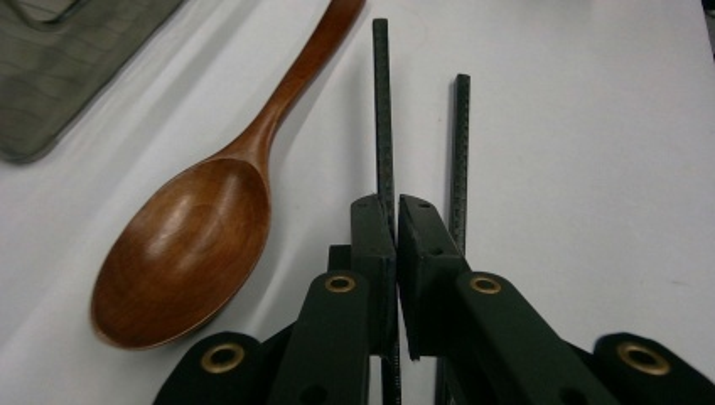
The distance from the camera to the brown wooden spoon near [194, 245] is 11.2 cm.
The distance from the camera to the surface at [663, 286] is 13.3 cm.
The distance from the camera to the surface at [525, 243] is 13.7 cm.
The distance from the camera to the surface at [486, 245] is 13.5 cm.
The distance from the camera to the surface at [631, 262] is 13.7 cm.
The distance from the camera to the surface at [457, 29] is 19.1 cm.
